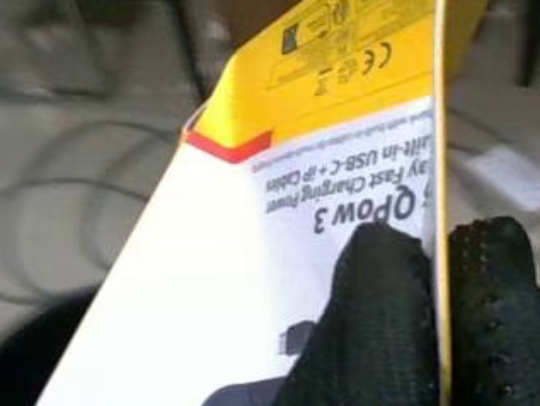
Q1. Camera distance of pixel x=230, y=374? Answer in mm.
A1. 133mm.

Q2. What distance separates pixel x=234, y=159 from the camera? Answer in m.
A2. 0.166m.

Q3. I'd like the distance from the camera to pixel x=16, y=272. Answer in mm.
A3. 1059mm.

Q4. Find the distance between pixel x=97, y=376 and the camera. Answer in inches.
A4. 5.2in.

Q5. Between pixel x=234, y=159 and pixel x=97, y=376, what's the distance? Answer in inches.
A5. 2.3in.

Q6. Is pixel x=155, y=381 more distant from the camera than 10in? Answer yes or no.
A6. No.

